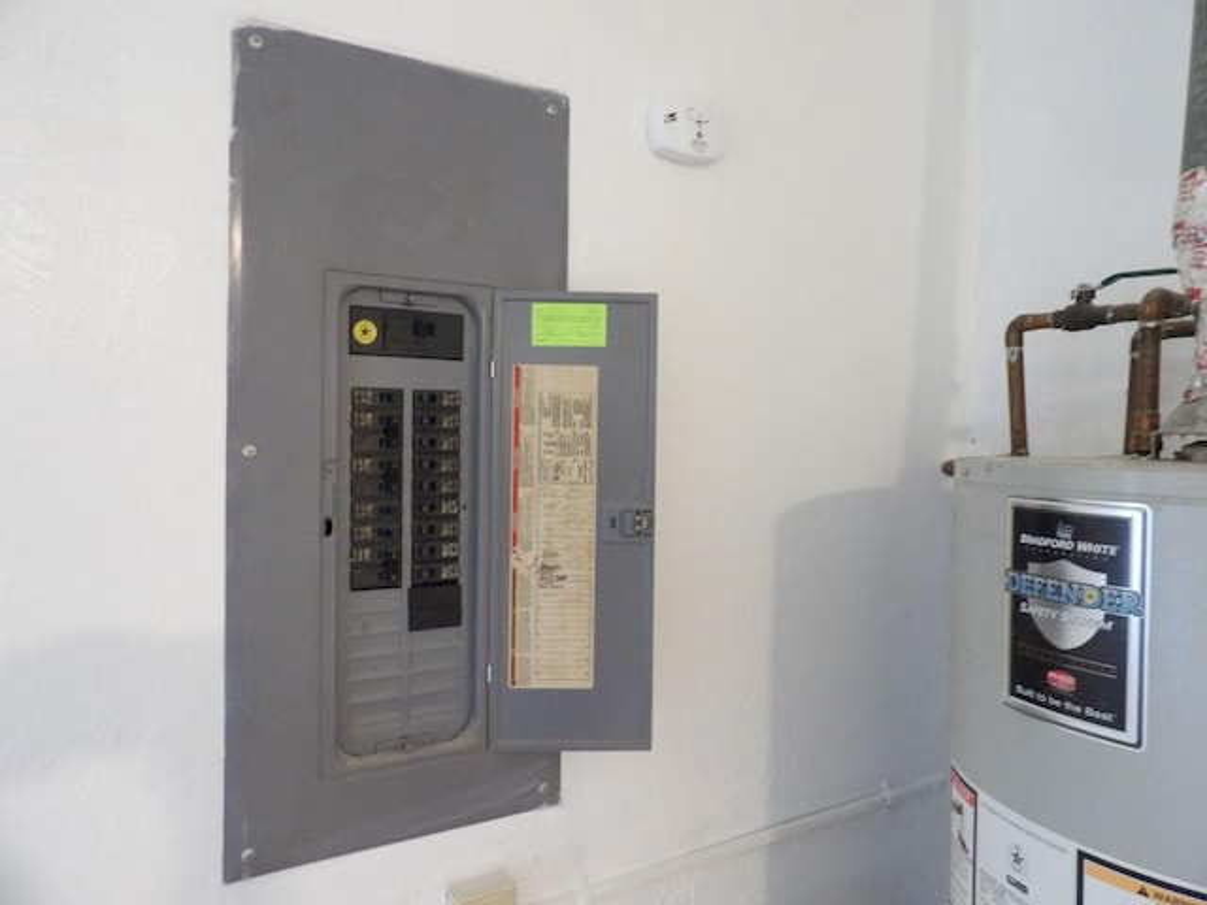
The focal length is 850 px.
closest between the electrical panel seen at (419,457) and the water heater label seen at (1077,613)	the water heater label
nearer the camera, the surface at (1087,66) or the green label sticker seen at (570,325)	the green label sticker seen at (570,325)
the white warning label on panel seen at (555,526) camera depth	101.9 cm
